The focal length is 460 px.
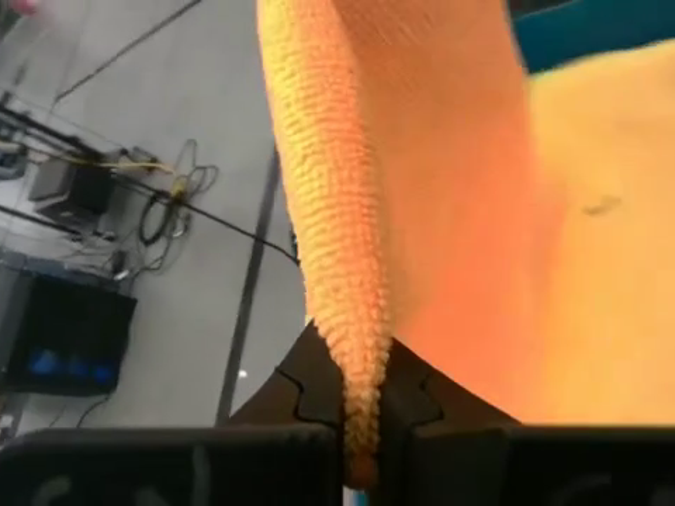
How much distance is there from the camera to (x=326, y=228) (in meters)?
0.090

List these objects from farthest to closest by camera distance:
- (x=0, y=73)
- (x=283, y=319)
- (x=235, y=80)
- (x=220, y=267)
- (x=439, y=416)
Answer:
(x=0, y=73) > (x=235, y=80) > (x=220, y=267) > (x=283, y=319) > (x=439, y=416)

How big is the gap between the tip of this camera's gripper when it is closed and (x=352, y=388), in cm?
3.3

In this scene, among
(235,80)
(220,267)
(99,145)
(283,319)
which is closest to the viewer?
(283,319)

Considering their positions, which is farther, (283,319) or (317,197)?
(283,319)

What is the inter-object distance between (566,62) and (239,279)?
64.48 inches

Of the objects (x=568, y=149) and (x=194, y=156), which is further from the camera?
(x=194, y=156)

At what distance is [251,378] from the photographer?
1.586 meters

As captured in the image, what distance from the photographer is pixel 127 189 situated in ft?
8.339

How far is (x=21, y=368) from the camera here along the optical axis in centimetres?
177.1

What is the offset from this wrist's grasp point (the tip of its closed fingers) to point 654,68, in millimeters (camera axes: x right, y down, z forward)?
(136, -100, 98)

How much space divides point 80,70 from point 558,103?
4813mm

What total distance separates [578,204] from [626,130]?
0.037 m

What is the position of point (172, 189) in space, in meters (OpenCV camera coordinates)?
(-0.861, -0.333, 2.308)

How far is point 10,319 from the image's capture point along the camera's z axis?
177.8 centimetres

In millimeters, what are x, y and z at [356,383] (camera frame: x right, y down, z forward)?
(3, 22, 77)

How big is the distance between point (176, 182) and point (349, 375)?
7.897 feet

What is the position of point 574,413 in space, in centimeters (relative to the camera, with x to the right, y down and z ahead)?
(9.9, 6.8, 19.7)

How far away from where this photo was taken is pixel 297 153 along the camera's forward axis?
0.095 metres

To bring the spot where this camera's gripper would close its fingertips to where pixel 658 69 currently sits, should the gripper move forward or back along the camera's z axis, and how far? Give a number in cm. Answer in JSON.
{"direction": "forward", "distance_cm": 9.7}

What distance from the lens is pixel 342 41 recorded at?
0.331 feet

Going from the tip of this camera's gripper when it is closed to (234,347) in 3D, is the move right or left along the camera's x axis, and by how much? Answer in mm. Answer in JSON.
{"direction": "left", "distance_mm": 392}

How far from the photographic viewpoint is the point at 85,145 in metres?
2.631

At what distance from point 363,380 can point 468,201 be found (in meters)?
0.100

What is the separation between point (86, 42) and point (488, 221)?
514.7cm

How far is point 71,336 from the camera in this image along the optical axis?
6.336ft

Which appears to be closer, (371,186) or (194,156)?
(371,186)
